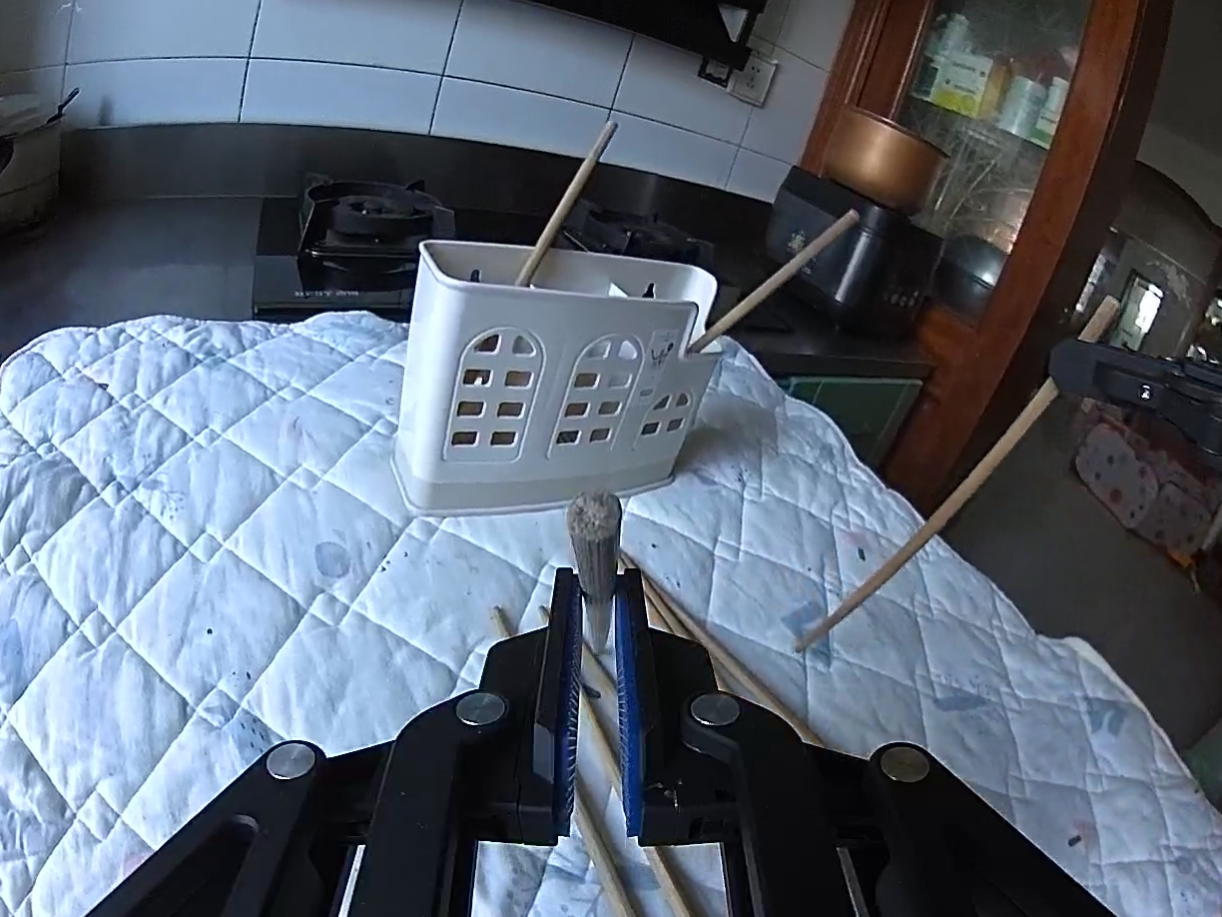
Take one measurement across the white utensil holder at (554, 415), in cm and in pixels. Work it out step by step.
Actual span ~ 15.6 cm
Edges: (544, 509), (572, 252)
Span in pixels = sqrt((572 - 544)**2 + (509 - 252)**2) = 259 px
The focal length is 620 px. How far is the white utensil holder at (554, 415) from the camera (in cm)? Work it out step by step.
Distance from the camera = focal length * actual span / span in pixels = 620 * 15.6 / 259 = 37.3 cm
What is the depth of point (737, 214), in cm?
128.9
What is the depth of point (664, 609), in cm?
32.7
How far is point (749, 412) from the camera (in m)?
0.571
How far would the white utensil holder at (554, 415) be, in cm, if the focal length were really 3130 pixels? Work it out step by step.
Distance from the camera = focal length * actual span / span in pixels = 3130 * 15.6 / 259 = 188.5 cm
